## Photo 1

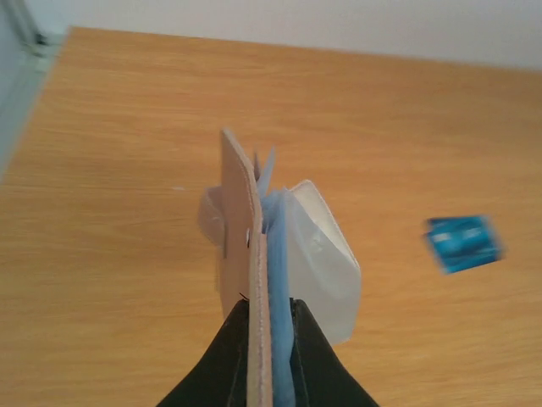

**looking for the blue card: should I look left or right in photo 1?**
Right

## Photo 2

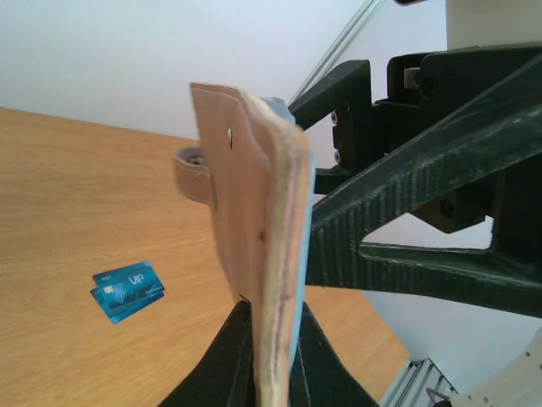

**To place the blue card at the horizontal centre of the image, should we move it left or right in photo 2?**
Right

